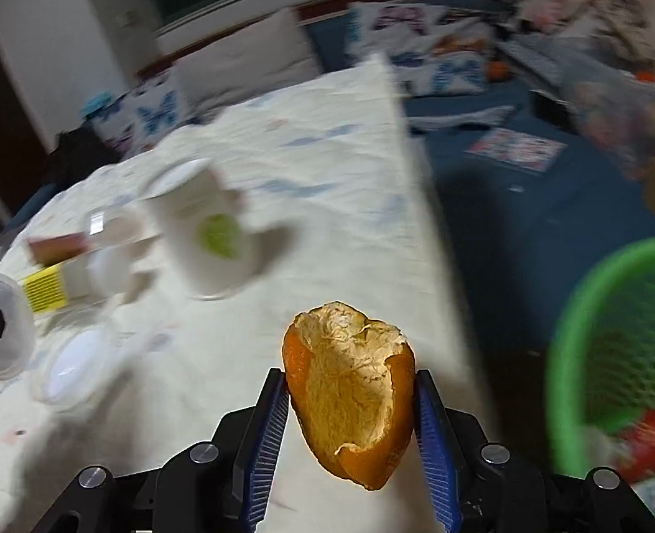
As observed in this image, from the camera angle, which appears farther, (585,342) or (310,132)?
(310,132)

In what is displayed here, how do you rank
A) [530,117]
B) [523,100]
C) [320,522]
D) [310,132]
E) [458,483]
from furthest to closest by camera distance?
1. [523,100]
2. [530,117]
3. [310,132]
4. [320,522]
5. [458,483]

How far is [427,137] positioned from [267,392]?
3.337 ft

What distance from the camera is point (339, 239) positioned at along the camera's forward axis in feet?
0.874

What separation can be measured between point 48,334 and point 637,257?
521mm

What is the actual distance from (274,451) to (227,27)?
251.8cm

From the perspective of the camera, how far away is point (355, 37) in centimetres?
136.7

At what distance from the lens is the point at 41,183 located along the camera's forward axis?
1.657 metres

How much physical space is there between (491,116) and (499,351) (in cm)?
80.5

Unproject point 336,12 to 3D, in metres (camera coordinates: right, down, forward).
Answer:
(0.025, -1.233, 1.566)

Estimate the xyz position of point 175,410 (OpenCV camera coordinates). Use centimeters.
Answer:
(-9.0, 8.2, 20.1)

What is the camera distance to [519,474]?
0.215 feet

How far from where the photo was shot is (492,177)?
78.2 cm

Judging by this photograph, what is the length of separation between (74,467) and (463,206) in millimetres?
757

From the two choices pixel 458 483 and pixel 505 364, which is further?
pixel 505 364

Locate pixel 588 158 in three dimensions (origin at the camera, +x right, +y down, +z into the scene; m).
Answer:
(0.619, -0.268, 0.740)

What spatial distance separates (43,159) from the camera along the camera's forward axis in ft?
6.536

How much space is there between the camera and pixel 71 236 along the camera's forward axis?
28.8cm

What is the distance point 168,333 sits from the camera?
0.251 m

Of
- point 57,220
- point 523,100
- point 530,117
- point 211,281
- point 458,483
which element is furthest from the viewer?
point 523,100

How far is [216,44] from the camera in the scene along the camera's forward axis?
56.71 inches

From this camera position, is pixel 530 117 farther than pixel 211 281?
Yes

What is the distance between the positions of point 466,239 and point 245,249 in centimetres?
51.9
